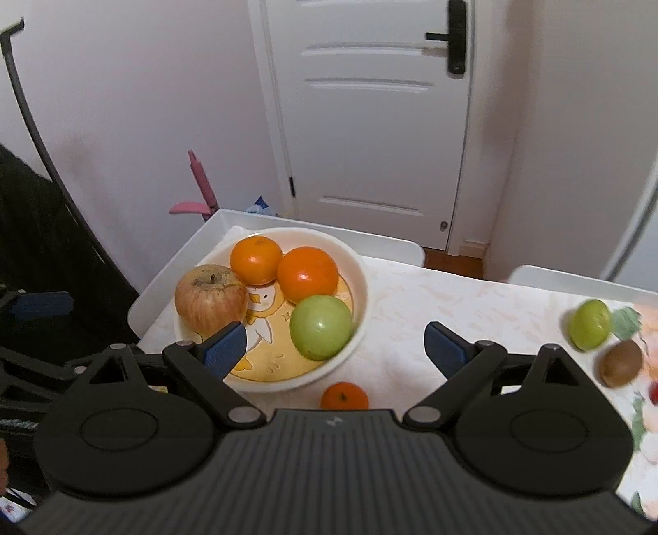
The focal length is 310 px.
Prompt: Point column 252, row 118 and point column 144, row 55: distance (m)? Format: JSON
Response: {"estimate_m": 0.584}

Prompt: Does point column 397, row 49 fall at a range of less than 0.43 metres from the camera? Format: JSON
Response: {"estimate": false}

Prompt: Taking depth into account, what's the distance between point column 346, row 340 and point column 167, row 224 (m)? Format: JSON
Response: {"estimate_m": 0.815}

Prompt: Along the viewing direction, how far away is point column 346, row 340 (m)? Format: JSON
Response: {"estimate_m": 0.246}

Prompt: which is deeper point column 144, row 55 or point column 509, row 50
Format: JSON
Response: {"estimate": "point column 509, row 50"}

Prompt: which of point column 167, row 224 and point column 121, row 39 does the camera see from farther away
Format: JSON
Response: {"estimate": "point column 167, row 224"}

